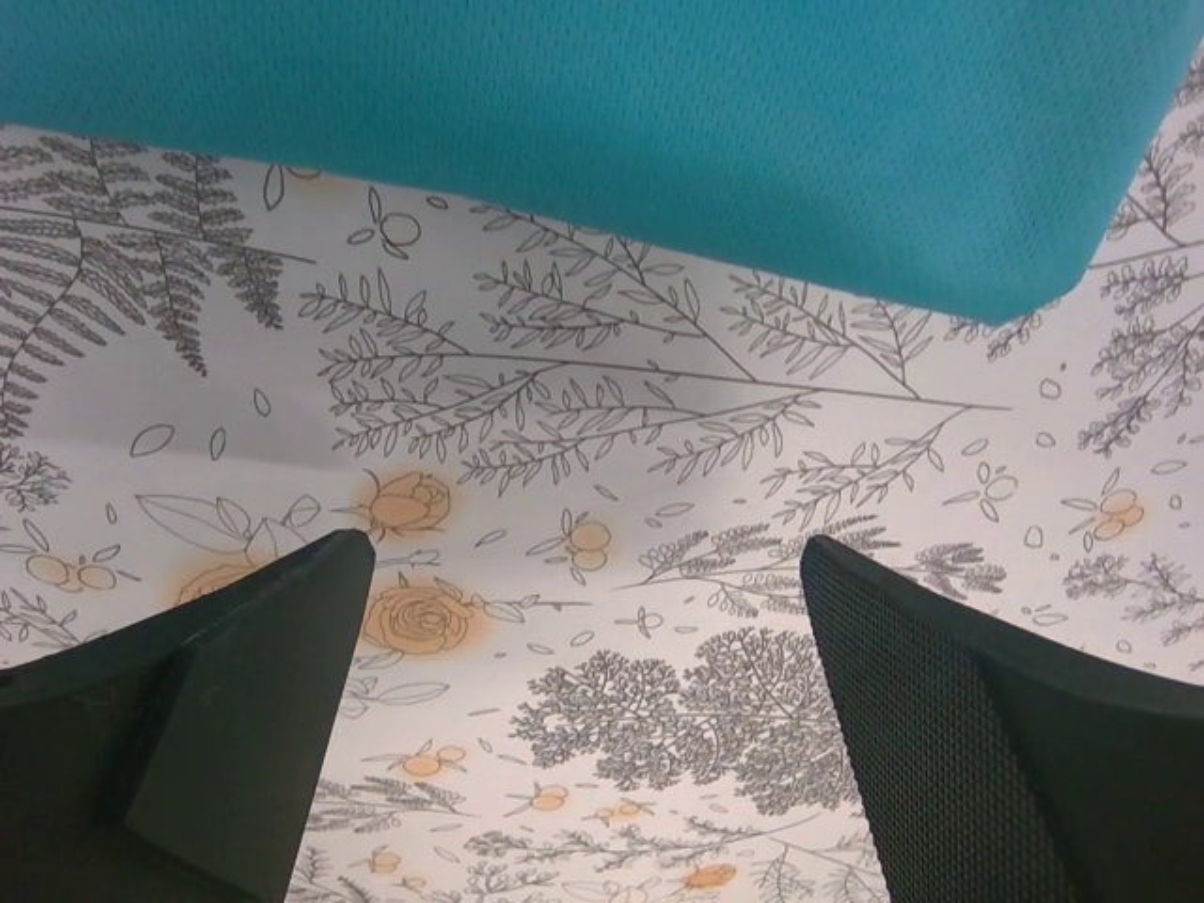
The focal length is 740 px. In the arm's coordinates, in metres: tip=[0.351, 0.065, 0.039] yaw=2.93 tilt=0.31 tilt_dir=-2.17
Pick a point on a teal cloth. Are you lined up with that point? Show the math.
Teal cloth: at (917, 151)
Where the gripper would land: (568, 471)
Error right in the picture ≈ 0.056 m
Error up in the picture ≈ 0.073 m
Picture right, in the arm's axes = (cos(yaw), sin(yaw)) = (cos(2.93), sin(2.93)) = (-0.978, 0.210)
Picture up, in the arm's axes = (-sin(yaw), cos(yaw)) = (-0.210, -0.978)
Move = error right × picture right + error up × picture up = 0.056 × (-0.978, 0.210) + 0.073 × (-0.210, -0.978) = (-0.070, -0.060) m
New position = tip + move = (0.351, 0.065) + (-0.070, -0.060) = (0.281, 0.005) m
Length of the move = √((-0.070)² + (-0.060)²) = 0.092 m
Lined up (within 0.02 m)? 0.092 ≥ 0.02, so no
